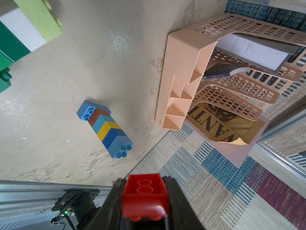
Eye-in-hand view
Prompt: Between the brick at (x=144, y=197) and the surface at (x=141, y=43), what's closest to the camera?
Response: The brick at (x=144, y=197)

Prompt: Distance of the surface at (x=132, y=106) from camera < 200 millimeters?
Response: No

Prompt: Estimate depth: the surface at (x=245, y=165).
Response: 72.3 centimeters

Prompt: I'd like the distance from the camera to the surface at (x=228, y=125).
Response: 48.0 centimeters

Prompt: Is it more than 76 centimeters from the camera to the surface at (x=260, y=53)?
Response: No

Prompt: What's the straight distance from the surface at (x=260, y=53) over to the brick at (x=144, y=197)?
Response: 41.1 centimeters

